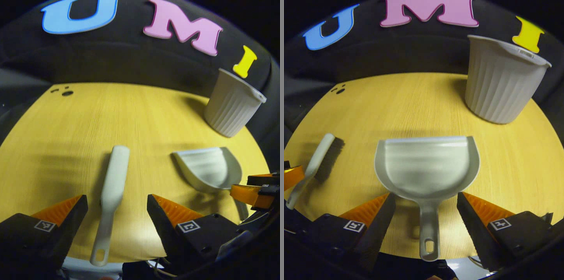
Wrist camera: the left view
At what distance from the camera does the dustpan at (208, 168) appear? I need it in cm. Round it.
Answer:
~32cm
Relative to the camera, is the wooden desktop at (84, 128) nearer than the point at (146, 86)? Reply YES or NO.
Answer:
YES
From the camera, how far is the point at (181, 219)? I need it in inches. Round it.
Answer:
~3in
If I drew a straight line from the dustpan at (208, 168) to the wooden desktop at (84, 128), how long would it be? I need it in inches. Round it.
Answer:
~16in
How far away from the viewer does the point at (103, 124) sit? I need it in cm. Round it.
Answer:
~38cm
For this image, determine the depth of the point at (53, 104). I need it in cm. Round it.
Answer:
~42cm
